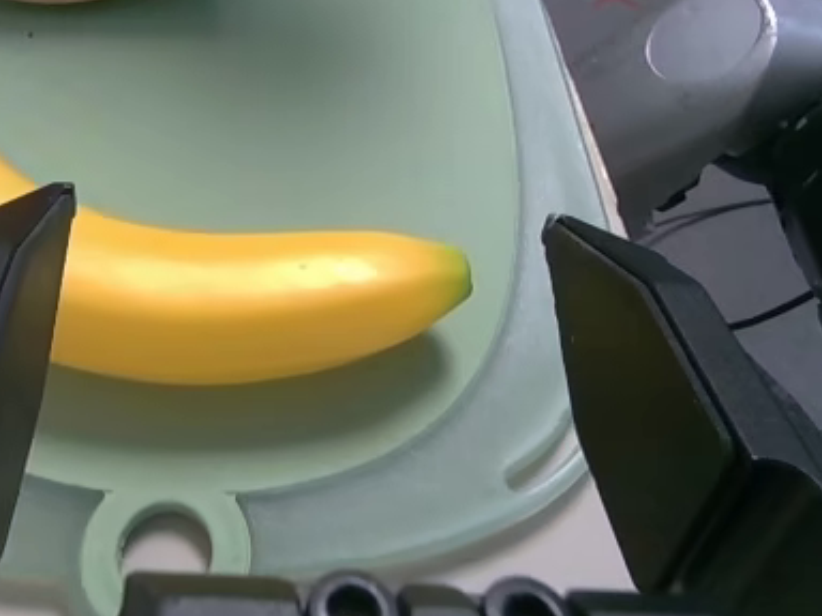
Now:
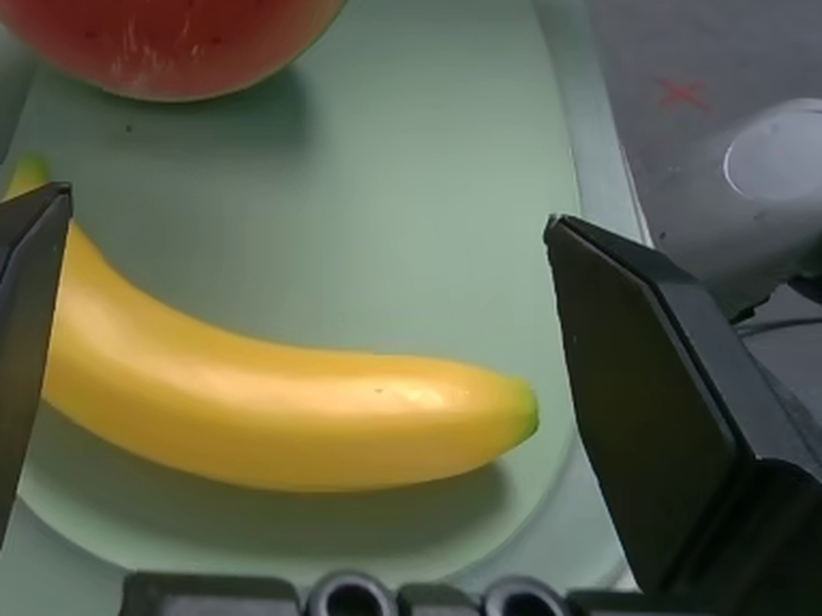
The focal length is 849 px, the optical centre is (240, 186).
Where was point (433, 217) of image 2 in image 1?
[353, 100]
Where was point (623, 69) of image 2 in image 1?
out of view
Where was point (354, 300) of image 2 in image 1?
[276, 190]
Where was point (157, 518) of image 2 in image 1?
[82, 426]
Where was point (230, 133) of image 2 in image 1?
[137, 33]
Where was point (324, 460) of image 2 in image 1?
[249, 346]
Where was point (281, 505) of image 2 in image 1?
[211, 400]
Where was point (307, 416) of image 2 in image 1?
[227, 301]
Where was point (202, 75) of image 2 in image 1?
out of view
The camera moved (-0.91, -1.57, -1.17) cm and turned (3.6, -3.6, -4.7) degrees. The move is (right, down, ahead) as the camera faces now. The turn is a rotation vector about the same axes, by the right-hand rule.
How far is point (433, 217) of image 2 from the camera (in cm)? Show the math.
In image 1: (353, 100)
Lens distortion: small
Without the rotation = (353, 100) rotated by (-3.6, 3.6, 4.7) degrees = (412, 165)
Shift in y = 165 − 217 = -52 px
Pixels from centre = 165 − 186 = -21 px
Depth = (focal length × move down − pixels from centre × move ahead) ÷ shift = (849 × (-1.57) − (-21) × (-1.17)) ÷ (-52) = (-1332.93 − 24.57) ÷ (-52) = -1357.5 ÷ (-52) = 26.1 cm
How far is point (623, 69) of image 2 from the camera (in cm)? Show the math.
In image 1: out of view, so can't triangulate
Estimated depth ≈ 124.9 cm
